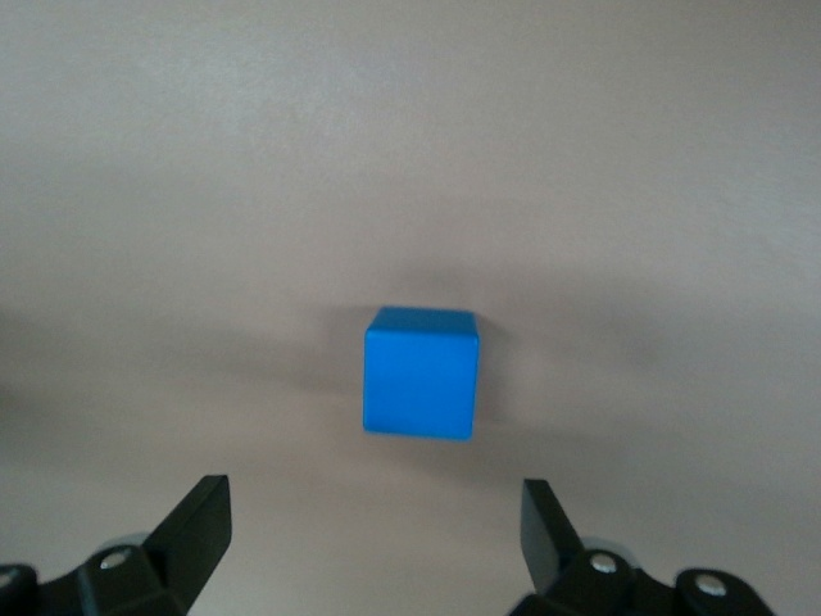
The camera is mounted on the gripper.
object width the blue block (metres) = 0.05
